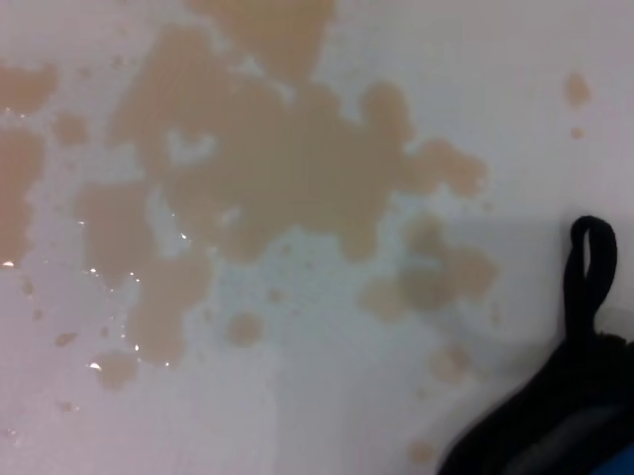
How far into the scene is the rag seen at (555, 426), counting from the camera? approx. 18.8 centimetres
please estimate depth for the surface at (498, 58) approx. 21.5 centimetres
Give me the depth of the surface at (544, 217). approx. 20.9 centimetres
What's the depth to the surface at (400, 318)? approx. 19.4 centimetres
